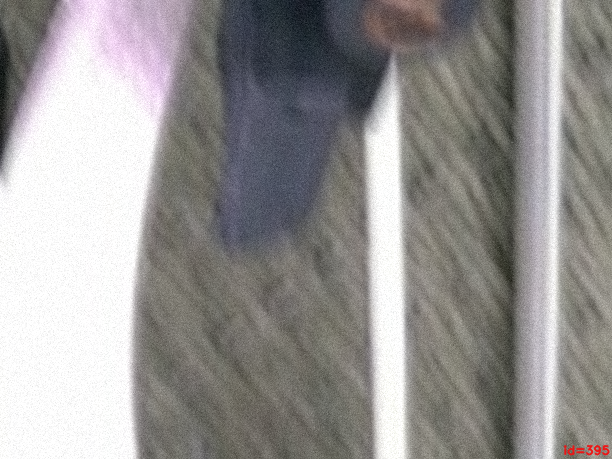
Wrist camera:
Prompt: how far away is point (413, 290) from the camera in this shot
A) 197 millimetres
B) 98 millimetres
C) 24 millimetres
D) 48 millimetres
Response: A) 197 millimetres

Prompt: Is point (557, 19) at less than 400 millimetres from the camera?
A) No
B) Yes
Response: B) Yes

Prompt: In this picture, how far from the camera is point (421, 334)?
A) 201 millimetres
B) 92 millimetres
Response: A) 201 millimetres

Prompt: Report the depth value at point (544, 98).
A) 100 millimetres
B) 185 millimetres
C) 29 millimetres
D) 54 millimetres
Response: B) 185 millimetres

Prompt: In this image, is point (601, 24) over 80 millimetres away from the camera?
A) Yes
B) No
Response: A) Yes

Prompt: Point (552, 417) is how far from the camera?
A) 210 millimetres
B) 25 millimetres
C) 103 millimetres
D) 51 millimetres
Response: A) 210 millimetres

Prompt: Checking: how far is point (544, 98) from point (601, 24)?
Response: 17 millimetres.

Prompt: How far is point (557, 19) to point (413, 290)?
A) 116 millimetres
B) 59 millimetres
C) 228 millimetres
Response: B) 59 millimetres

